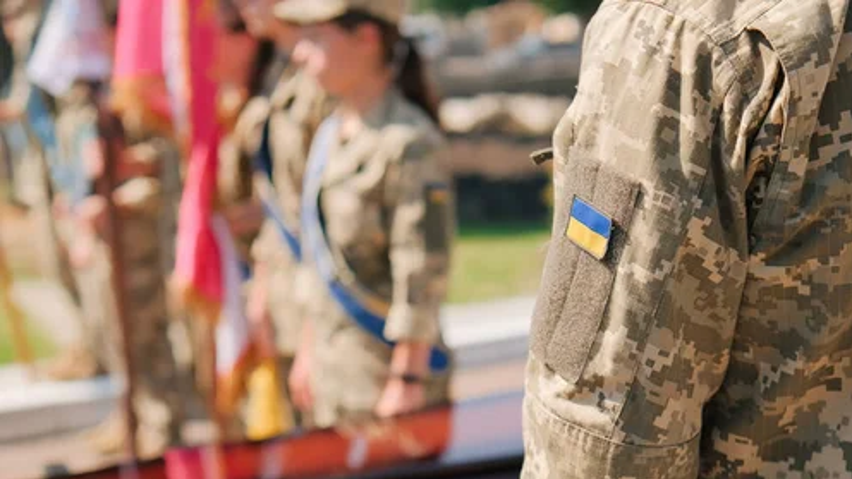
<question>How far does pixel column 684, row 400 lie from the point of view of this shot?
a. 163 cm b. 678 cm c. 421 cm d. 262 cm</question>
<answer>d</answer>
<question>Camera distance of pixel column 598, row 315?
a. 30 cm b. 62 cm c. 261 cm d. 127 cm</question>
<answer>c</answer>
<question>depth of pixel column 383, row 153
a. 628 cm b. 444 cm</question>
<answer>b</answer>
<question>What depth does the camera see the blue sash at pixel column 340, row 270 at?
a. 105 cm b. 456 cm c. 219 cm</question>
<answer>b</answer>
